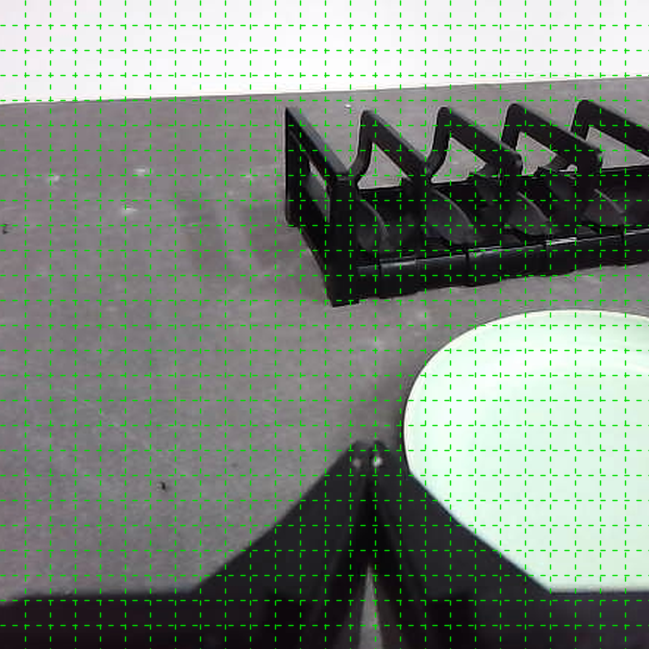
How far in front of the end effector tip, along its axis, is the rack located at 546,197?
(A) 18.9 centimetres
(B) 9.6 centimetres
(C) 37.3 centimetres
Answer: C
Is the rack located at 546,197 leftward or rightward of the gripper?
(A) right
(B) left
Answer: A
